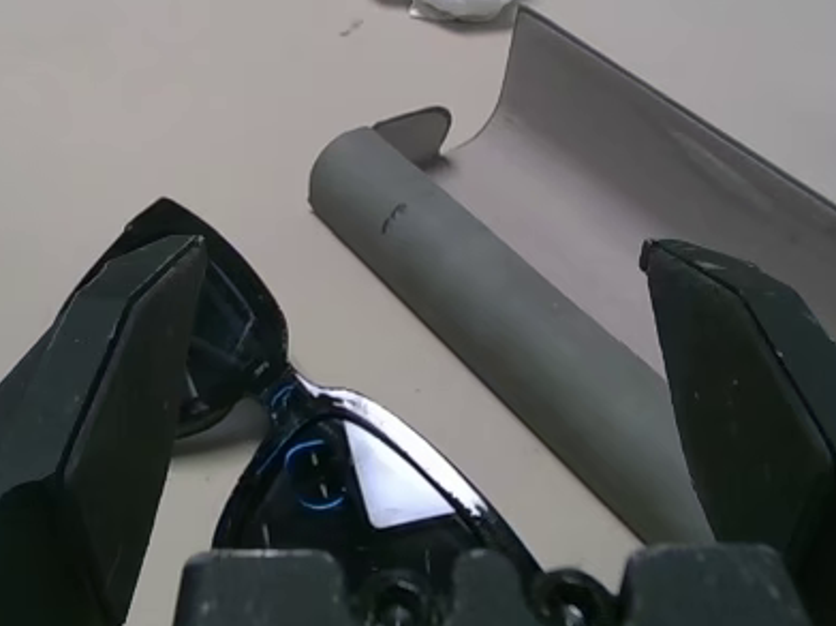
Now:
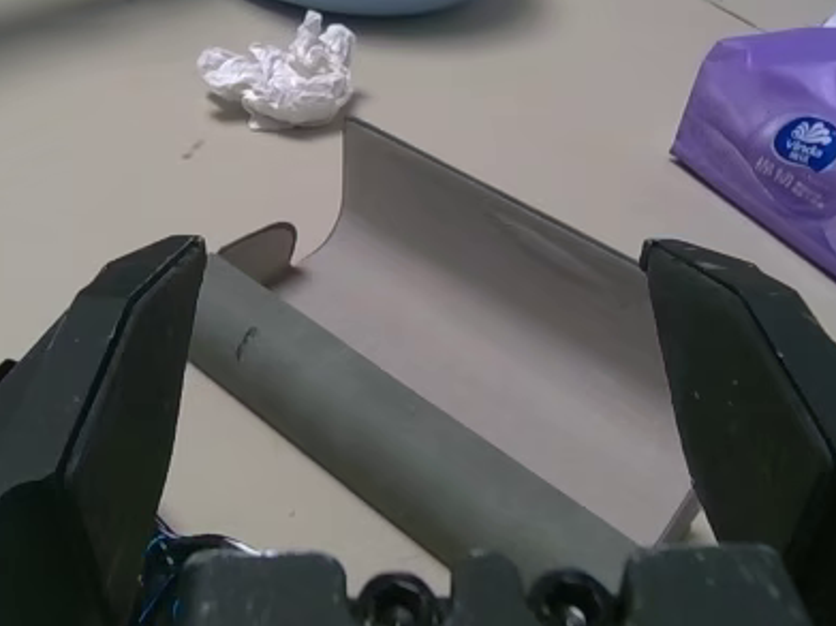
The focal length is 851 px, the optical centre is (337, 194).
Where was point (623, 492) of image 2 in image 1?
hidden
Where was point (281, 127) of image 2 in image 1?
[441, 17]
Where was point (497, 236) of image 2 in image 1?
[662, 151]
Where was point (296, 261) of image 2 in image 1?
[445, 150]
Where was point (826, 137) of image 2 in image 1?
out of view
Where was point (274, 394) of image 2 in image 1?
[415, 272]
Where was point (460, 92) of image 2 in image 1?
[631, 7]
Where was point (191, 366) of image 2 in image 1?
[333, 234]
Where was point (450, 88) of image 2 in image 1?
[620, 1]
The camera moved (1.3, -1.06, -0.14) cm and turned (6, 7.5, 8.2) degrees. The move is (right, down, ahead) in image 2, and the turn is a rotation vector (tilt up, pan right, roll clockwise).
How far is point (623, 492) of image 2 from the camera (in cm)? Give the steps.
Same point in image 1: hidden, so can't triangulate
Depth ≈ 23.5 cm
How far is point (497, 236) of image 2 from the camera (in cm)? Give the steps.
Same point in image 1: (662, 151)
Lens distortion: small
Corrected for the turn = (662, 151) rotated by (-6, -7.5, -8.2) degrees = (537, 204)
Parallax in x = 537 - 497 = 40 px
Pixels from centre = 537 - 337 = 200 px
Depth = (focal length * move right - pixels from centre * move ahead) / parallax = (851 * 1.3 - 200 * (-0.14)) / 40 = (1106.3 - (-28)) / 40 = 1134.3 / 40 = 28.4 cm
